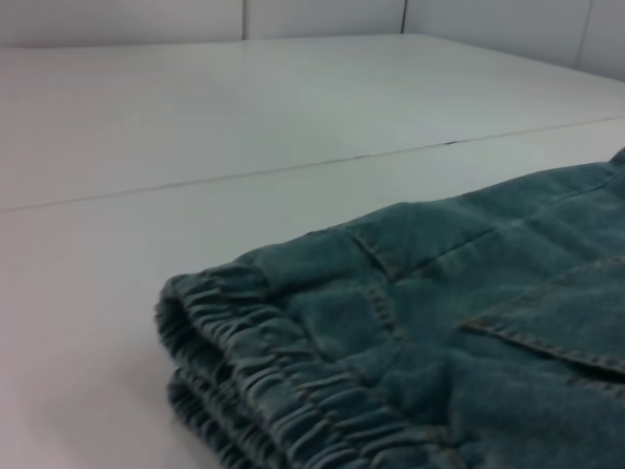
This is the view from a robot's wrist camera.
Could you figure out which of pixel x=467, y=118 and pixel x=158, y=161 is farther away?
Pixel x=467, y=118.
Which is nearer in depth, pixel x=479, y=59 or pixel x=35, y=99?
Pixel x=35, y=99.
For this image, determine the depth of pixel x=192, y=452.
Roughly 23.8 centimeters.
